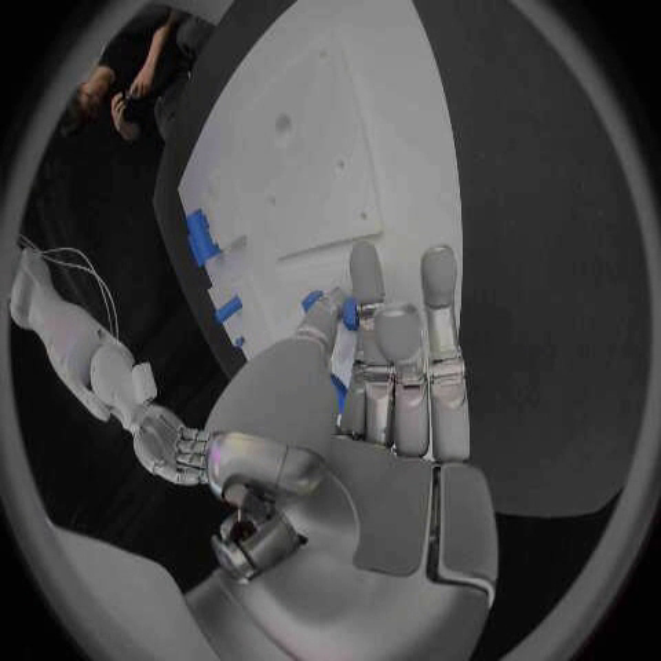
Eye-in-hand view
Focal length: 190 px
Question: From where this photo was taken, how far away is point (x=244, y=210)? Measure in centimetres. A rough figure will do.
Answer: 17 cm

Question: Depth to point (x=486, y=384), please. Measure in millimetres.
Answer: 124 mm

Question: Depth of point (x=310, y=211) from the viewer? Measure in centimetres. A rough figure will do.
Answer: 13 cm

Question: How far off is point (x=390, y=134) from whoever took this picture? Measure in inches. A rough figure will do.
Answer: 3 in

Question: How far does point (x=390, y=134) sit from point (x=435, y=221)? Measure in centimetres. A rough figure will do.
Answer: 5 cm

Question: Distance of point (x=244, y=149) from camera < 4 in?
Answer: No

